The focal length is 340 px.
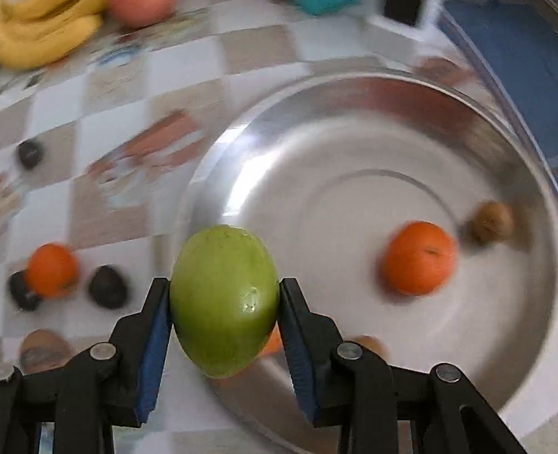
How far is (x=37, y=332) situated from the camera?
0.182m

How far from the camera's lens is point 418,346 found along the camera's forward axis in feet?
0.564

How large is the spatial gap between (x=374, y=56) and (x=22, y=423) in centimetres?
30.9

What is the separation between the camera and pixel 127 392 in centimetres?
6.6

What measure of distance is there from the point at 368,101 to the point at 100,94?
0.225 metres

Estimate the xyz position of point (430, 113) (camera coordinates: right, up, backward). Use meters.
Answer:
(0.106, 0.074, -0.207)

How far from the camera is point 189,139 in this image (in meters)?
0.229

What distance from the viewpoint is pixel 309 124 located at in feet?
0.707

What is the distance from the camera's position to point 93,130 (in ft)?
0.789

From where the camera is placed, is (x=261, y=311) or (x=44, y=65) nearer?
(x=261, y=311)

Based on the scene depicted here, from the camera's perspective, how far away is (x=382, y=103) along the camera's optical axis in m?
0.213

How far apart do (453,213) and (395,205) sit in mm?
41

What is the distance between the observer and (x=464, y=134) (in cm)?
20.0

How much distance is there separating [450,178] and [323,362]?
176 millimetres

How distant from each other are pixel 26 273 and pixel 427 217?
255 mm

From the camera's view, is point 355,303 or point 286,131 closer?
point 355,303

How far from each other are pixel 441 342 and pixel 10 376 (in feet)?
0.643

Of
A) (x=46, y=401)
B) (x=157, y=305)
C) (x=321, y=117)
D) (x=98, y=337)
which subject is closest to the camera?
(x=46, y=401)

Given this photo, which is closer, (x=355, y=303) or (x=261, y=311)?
(x=261, y=311)

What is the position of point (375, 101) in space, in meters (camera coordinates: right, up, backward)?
(0.068, 0.082, -0.212)

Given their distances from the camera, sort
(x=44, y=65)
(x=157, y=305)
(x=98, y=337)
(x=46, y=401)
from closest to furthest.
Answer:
(x=46, y=401) → (x=157, y=305) → (x=98, y=337) → (x=44, y=65)

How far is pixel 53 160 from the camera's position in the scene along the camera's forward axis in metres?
0.233

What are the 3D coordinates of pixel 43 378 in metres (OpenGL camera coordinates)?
(-0.057, -0.040, -0.064)
